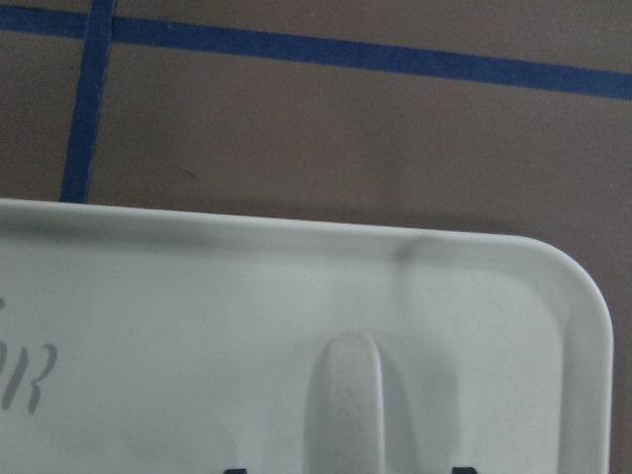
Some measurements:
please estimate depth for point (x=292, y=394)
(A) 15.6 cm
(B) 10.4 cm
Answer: (A) 15.6 cm
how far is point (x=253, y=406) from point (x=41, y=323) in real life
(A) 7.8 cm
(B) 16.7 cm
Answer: (A) 7.8 cm
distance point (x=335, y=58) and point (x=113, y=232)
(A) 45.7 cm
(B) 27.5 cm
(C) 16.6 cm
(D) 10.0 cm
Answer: (D) 10.0 cm
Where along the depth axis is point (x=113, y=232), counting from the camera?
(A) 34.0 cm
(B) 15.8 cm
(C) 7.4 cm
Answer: (B) 15.8 cm
